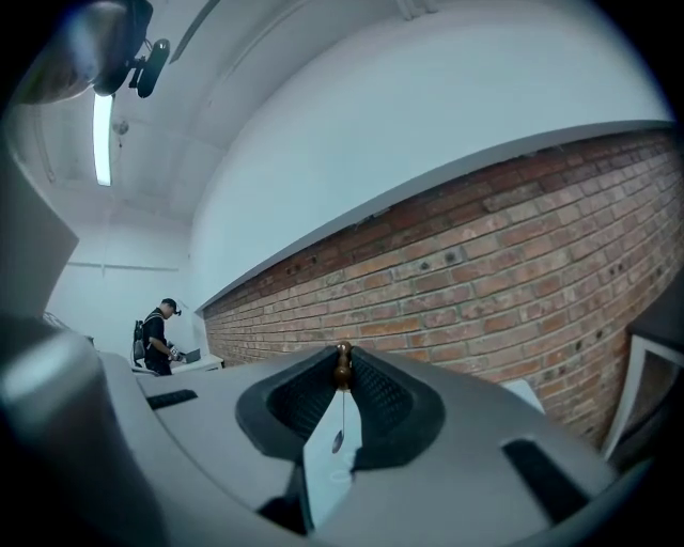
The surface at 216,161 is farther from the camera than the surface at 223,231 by 38.5 centimetres.
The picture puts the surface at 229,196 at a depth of 109.7 centimetres.
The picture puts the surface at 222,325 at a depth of 144.7 centimetres.
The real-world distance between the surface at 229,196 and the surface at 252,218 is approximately 60.2 centimetres.
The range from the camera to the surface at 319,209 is 55.0 centimetres.
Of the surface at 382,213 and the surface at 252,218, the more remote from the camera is the surface at 252,218.
